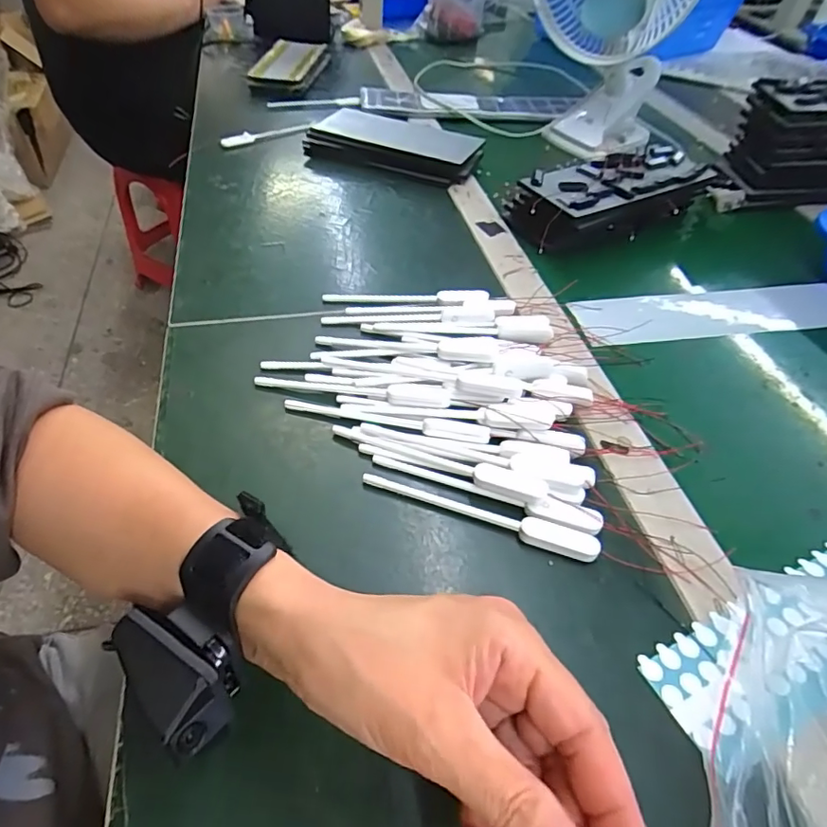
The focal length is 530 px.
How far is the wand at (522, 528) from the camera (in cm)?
32.5
